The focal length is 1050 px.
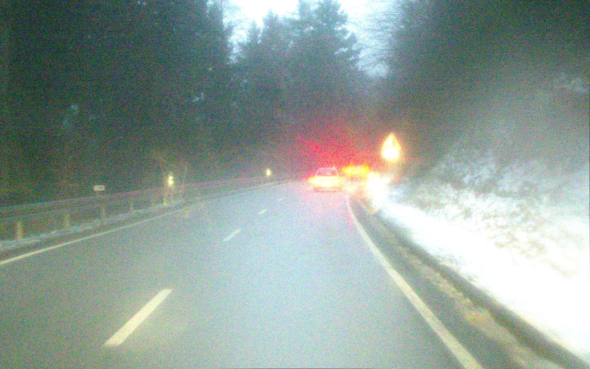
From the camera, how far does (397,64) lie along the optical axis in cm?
4521

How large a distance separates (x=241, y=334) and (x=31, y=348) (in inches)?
76.3

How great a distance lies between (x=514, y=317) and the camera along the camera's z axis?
10.2 meters

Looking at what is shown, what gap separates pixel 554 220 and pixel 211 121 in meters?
48.2

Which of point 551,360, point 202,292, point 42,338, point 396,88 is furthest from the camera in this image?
point 396,88

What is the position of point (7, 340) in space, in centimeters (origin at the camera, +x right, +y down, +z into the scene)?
(-241, 134, 887)

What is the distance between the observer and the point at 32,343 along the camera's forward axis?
28.7ft

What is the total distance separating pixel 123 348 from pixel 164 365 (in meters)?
0.81

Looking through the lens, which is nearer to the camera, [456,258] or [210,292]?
[210,292]

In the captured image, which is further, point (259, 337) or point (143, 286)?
point (143, 286)

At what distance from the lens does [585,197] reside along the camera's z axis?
51.8 feet

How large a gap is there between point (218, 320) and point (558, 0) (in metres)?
19.3

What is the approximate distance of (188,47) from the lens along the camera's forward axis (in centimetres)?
5003

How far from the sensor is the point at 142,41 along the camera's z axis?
47934mm

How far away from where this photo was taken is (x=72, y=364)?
7.98m

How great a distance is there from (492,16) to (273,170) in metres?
47.0

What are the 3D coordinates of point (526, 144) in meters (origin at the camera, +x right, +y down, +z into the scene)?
(4.82, -0.73, 21.73)

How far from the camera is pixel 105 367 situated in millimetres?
7920

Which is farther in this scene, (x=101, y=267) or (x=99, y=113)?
(x=99, y=113)

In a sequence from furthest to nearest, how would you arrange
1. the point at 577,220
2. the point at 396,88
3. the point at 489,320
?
1. the point at 396,88
2. the point at 577,220
3. the point at 489,320

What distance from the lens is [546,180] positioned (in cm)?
1882

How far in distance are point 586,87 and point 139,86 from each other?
27373 millimetres

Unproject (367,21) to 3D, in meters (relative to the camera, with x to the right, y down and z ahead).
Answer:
(3.18, -6.78, 45.00)
